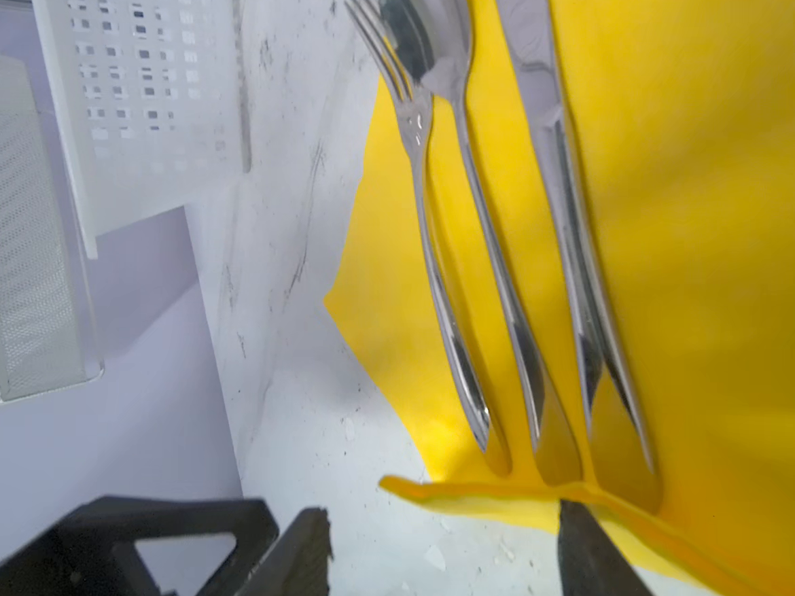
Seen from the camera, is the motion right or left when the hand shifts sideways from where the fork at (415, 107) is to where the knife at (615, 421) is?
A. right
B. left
A.

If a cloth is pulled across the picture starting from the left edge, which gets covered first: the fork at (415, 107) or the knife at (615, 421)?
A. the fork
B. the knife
A.

